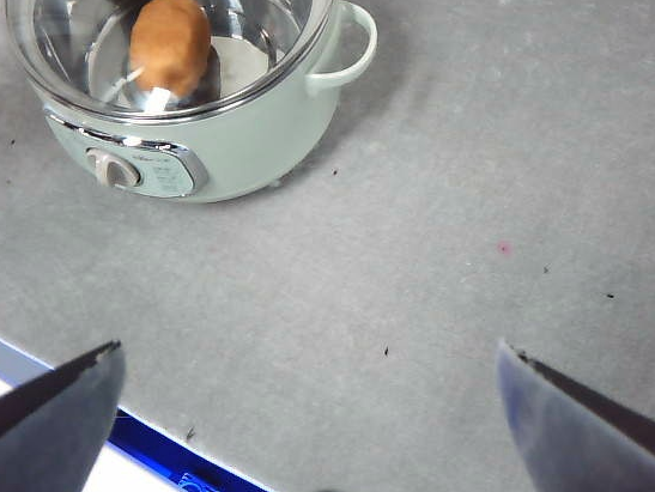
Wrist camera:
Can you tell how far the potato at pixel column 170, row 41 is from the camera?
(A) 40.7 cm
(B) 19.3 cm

A

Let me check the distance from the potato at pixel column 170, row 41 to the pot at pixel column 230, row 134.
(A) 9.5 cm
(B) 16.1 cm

A

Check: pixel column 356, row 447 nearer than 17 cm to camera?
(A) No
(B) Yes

A

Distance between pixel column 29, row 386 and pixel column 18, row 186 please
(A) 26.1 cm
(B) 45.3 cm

B

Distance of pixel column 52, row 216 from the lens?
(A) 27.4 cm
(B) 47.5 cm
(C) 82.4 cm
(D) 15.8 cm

B

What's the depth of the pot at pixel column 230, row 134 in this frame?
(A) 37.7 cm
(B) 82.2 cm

A

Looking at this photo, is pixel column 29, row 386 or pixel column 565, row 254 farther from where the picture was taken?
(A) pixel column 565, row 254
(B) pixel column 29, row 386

A

